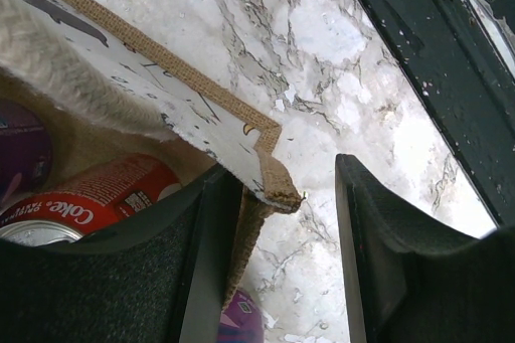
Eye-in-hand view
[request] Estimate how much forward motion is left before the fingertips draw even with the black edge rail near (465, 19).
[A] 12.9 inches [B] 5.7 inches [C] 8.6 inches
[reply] B
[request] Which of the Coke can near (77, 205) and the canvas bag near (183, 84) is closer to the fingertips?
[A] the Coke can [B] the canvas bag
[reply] A
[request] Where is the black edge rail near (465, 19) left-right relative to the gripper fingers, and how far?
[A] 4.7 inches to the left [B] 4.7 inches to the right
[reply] B
